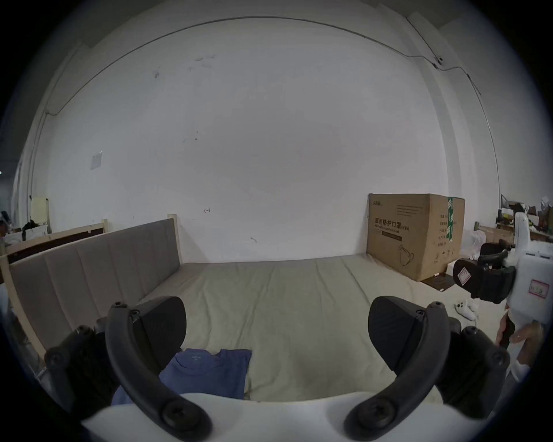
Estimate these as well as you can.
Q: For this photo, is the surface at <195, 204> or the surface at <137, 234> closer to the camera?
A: surface at <137, 234>
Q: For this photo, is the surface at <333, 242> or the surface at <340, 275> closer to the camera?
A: surface at <340, 275>
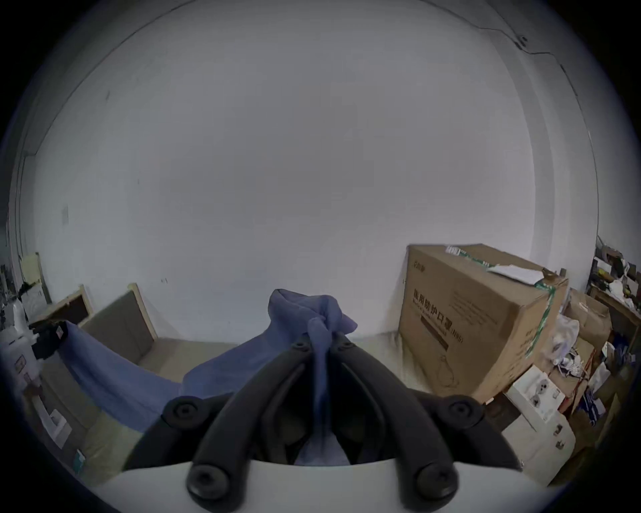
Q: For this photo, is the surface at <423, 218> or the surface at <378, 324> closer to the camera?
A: surface at <423, 218>
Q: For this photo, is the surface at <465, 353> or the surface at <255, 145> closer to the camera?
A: surface at <465, 353>
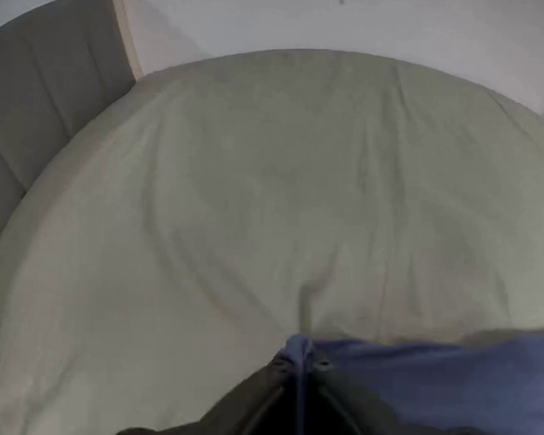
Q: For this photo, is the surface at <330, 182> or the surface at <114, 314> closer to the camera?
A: surface at <114, 314>
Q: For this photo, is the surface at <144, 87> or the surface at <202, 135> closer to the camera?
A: surface at <202, 135>
